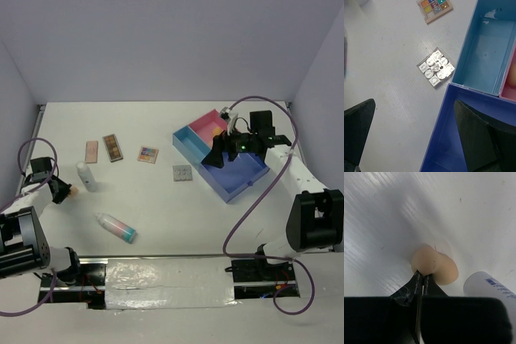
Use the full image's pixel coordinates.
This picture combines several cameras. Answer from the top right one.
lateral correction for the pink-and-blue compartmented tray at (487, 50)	Right.
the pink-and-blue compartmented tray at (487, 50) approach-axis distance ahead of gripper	15.5 centimeters.
